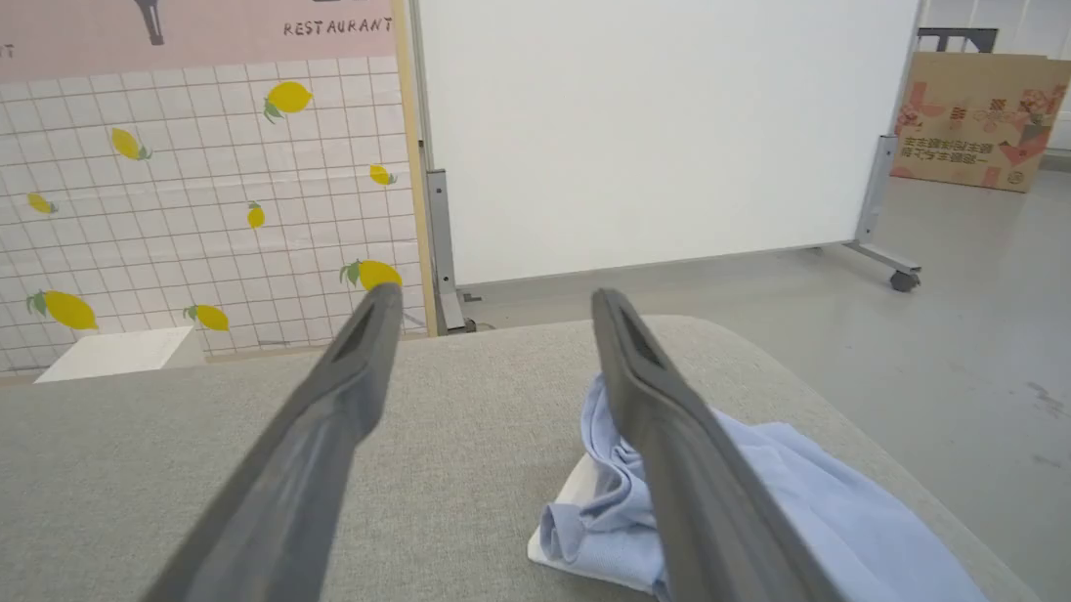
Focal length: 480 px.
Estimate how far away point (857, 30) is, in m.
1.01
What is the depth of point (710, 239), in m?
1.16
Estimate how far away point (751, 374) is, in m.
0.41
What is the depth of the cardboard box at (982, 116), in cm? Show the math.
Actual span ≈ 48.7 cm
Endpoints: (974, 186), (991, 54)
Span in pixels = √((991 − 974)² + (186 − 54)²) = 133 px
Depth = focal length × actual span / span in pixels = 480 × 48.7 / 133 = 175.8 cm
